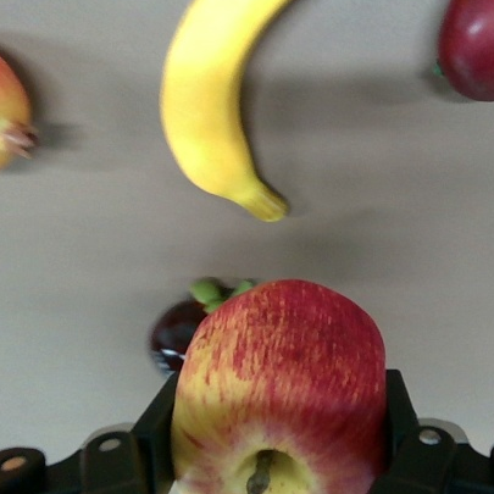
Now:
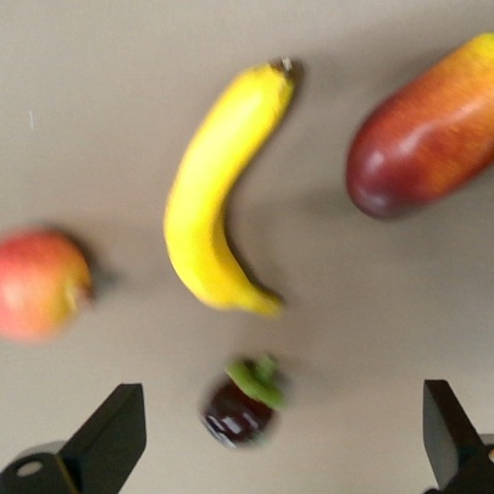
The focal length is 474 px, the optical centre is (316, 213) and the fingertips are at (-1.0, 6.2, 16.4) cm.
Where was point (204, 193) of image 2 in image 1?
[236, 23]
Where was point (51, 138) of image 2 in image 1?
out of view
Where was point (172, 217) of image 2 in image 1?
[180, 50]
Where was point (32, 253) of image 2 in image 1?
out of view
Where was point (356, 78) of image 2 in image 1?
out of view
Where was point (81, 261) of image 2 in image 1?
[22, 95]
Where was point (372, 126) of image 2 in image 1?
out of view
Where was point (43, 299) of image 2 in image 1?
out of view
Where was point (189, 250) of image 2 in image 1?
[193, 104]
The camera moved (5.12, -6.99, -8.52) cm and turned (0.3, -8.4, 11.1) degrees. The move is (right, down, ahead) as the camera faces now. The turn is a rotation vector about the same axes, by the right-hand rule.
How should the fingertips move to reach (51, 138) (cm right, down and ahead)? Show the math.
Match in image 1: out of view, so can't triangulate
Depth by eye ≈ 33.2 cm
Right of the camera = (x - centre x) × depth / focal length = (51 - 316) × 33.2 / 474 = -18.6 cm
Down from the camera = (y - centre y) × depth / focal length = (138 - 213) × 33.2 / 474 = -5.3 cm
Offset = (right, down, depth) - fingertips = (-18.6, -5.3, 33.2) - (-1.0, 6.2, 16.4) = (-17.6, -11.5, 16.8) cm
Between the fingers? no
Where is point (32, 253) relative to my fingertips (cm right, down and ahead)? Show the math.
Match in image 1: out of view, so can't triangulate
Depth by eye ≈ 33.0 cm
Right of the camera ≈ -20.0 cm
Down from the camera ≈ 2.8 cm
Offset = (right, down, depth) - fingertips = (-20.0, 2.8, 33.0) - (-1.0, 6.2, 16.4) = (-19.0, -3.4, 16.6) cm
Between the fingers? no
